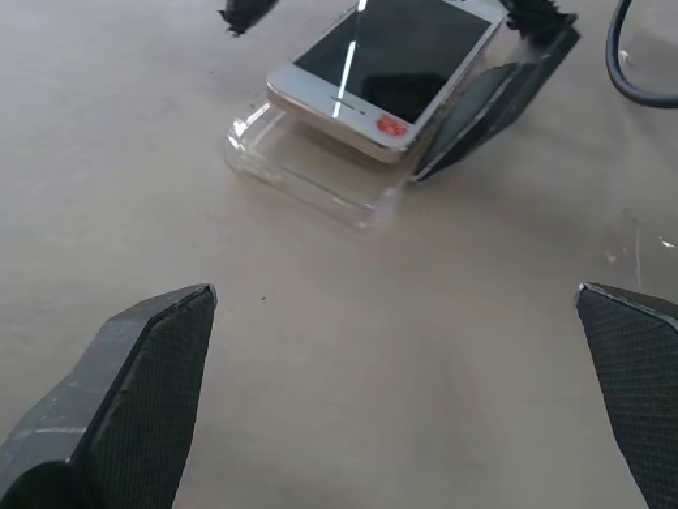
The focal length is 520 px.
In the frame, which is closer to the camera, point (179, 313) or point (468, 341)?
point (179, 313)

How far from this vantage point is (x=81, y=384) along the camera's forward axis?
6.4cm

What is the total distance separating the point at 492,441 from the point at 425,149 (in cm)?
10.5

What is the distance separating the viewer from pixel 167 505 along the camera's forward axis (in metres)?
0.07

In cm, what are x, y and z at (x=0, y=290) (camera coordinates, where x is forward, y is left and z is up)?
(12.6, 8.3, -0.9)

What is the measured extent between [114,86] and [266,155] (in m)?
0.06

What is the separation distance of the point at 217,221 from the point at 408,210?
6.2 cm

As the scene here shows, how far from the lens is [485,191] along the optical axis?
7.22 inches

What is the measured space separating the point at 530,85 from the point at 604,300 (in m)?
0.10

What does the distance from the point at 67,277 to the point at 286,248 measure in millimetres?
58

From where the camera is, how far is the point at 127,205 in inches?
5.96

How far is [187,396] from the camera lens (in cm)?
8.5

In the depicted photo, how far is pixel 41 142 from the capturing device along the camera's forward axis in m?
0.16

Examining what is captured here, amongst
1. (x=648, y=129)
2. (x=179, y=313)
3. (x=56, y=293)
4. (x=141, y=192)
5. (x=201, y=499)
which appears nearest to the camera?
(x=179, y=313)

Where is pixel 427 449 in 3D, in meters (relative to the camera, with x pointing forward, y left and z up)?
(0.120, -0.021, -0.046)

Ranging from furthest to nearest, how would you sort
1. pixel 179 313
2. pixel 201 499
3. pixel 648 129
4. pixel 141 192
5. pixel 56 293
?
pixel 648 129 → pixel 141 192 → pixel 56 293 → pixel 201 499 → pixel 179 313

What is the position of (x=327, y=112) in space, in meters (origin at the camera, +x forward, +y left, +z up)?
(0.173, 0.004, 0.047)

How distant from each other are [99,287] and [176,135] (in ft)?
0.21

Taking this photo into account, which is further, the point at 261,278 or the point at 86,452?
the point at 261,278

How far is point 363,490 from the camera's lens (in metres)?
0.11

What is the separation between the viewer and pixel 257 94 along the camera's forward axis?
7.70 inches

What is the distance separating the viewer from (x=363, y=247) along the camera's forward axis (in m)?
0.16

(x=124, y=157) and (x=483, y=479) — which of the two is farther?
(x=124, y=157)
